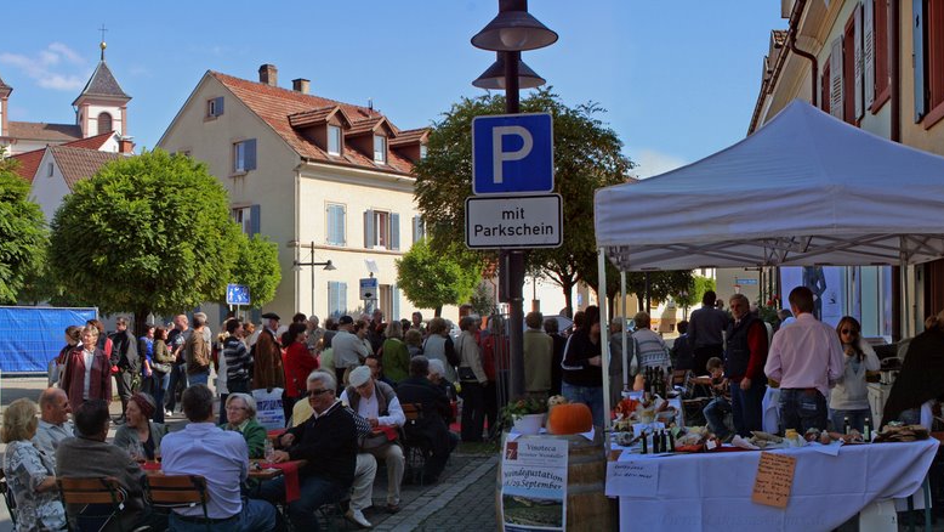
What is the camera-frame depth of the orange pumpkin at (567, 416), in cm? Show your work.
Opposite edges: (547, 419), (592, 419)
Actual size across the line of sight: about 28.2 cm
Size in pixels = 592 - 547 = 45 px
Focal length: about 1180 px
Depth = focal length * actual size / size in pixels = 1180 * 28.2 / 45 = 739.5 cm
